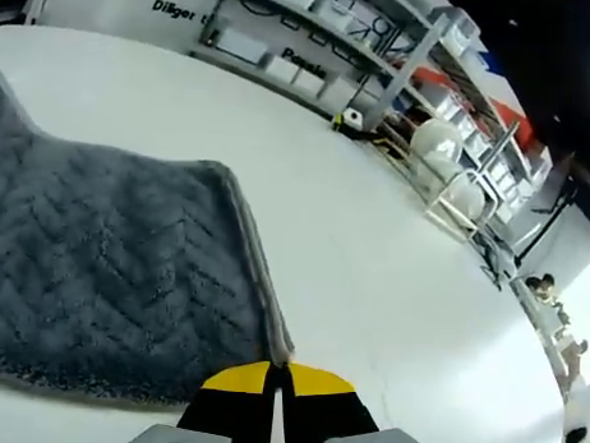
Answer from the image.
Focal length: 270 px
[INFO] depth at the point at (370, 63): 223.0 cm
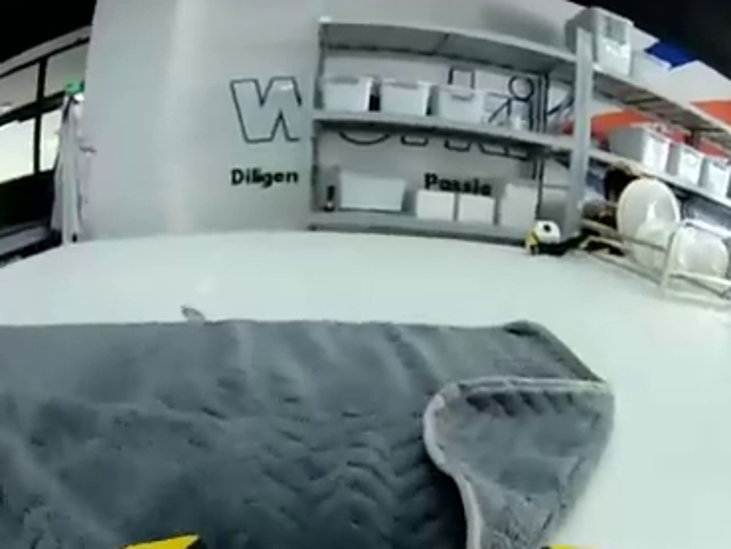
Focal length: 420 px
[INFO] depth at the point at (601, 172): 257.8 cm
